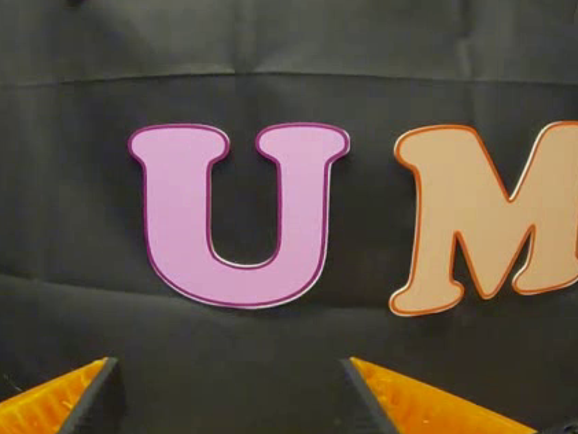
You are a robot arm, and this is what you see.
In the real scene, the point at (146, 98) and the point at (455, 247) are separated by 0.515 metres, point to point.
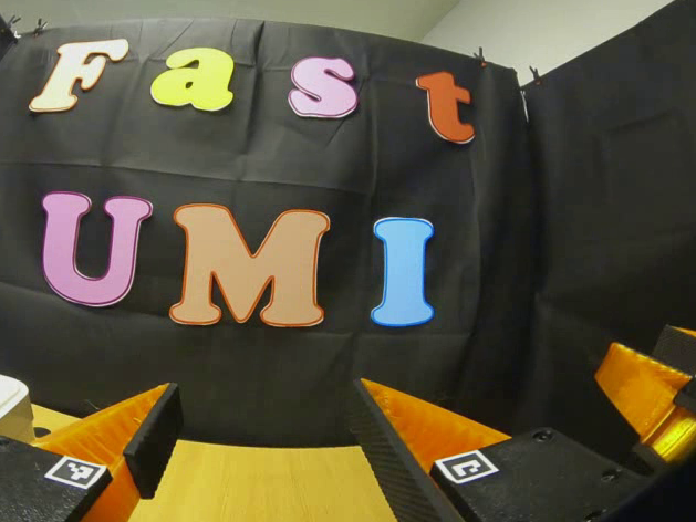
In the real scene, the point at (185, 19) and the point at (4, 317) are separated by 1.112 metres, point to point.
